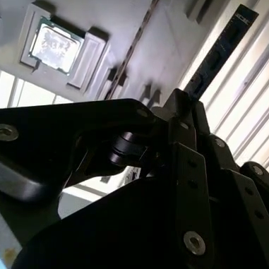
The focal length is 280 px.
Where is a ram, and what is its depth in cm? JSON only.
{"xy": [221, 54], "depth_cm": 13.6}
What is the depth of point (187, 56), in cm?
25.1
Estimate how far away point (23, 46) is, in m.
0.23
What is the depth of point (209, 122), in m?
0.29
